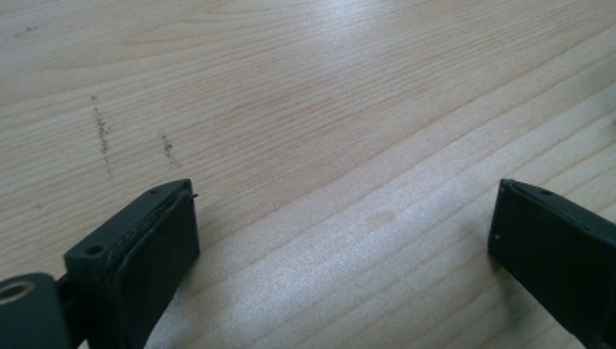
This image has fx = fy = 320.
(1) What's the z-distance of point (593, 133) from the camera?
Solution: Its depth is about 0.116 m.
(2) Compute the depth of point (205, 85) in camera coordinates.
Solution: Roughly 0.129 m from the viewpoint.
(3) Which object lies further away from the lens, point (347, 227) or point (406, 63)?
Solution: I think point (406, 63).
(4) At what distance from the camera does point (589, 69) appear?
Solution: The depth is 0.129 m.
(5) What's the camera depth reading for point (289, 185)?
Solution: Roughly 0.108 m from the viewpoint.
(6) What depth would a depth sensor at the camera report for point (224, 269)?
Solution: It's 0.096 m away.
